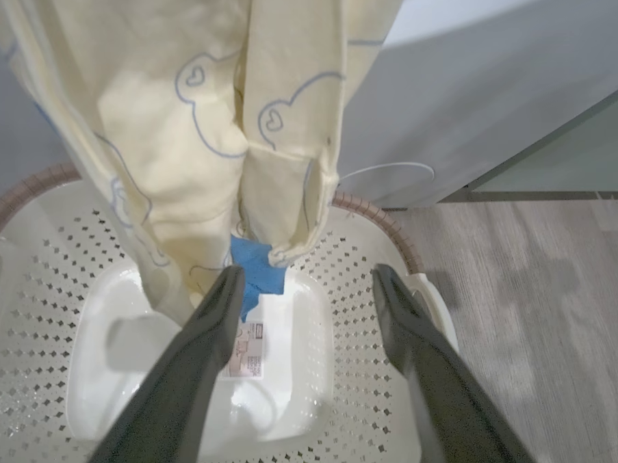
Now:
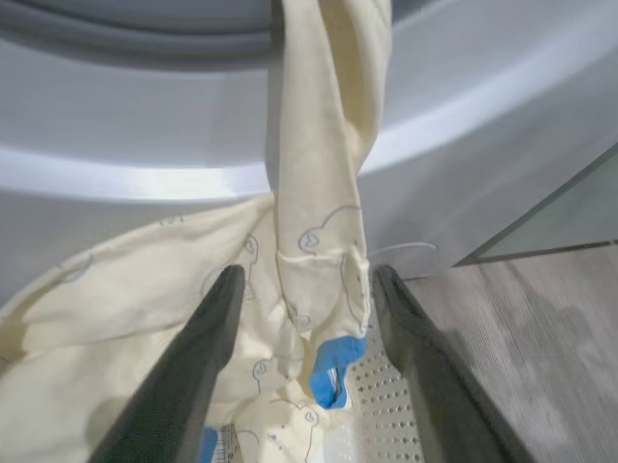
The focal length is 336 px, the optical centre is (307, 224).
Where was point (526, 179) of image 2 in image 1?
[544, 99]
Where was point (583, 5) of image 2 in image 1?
out of view
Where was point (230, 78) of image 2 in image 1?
out of view
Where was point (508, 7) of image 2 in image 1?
out of view
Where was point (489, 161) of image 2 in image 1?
[514, 65]
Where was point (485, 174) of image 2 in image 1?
[504, 84]
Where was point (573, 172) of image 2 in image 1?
[593, 98]
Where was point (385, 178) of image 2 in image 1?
[397, 69]
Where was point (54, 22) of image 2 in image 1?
out of view
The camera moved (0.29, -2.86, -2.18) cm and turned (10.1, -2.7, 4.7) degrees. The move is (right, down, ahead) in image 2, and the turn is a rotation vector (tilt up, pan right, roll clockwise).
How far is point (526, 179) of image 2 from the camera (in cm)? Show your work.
Same point in image 1: (544, 99)
Lens distortion: too large to triangulate
Depth ≈ 27.4 cm
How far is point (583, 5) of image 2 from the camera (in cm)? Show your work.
Same point in image 1: out of view, so can't triangulate
Depth ≈ 14.6 cm
